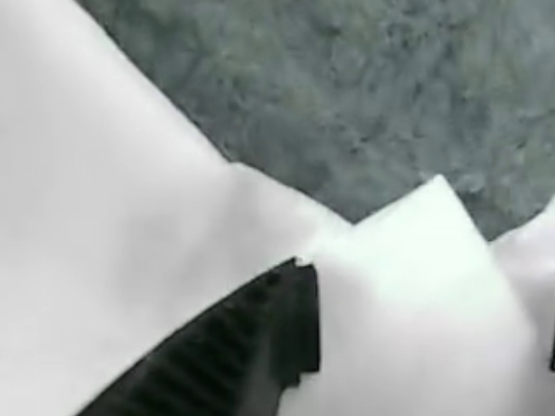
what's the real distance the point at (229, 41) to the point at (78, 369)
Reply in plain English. Roughly 6.4 centimeters in a straight line.
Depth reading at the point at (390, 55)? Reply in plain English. The depth is 13.4 centimeters.
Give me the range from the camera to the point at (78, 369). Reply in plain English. Depth: 14.8 centimeters.
